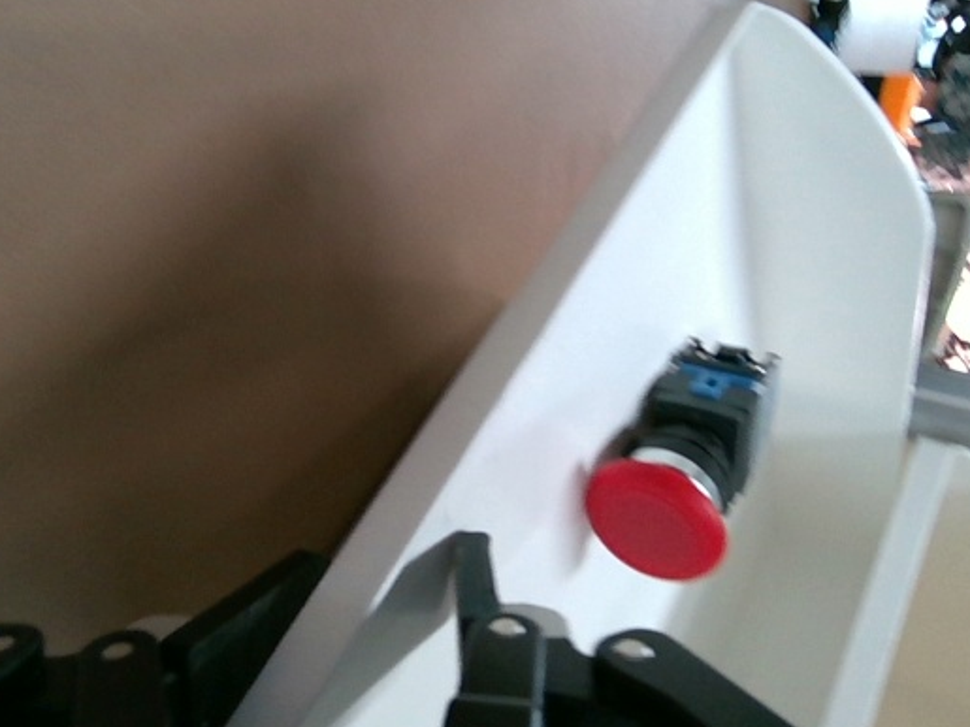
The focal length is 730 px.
Relative to the gripper, is the red button at (654, 518) on the left? Yes or no? -> No.
The red button at (654, 518) — how far ahead of the fingertips along the approach axis? No need to be exact. -> 3 centimetres.
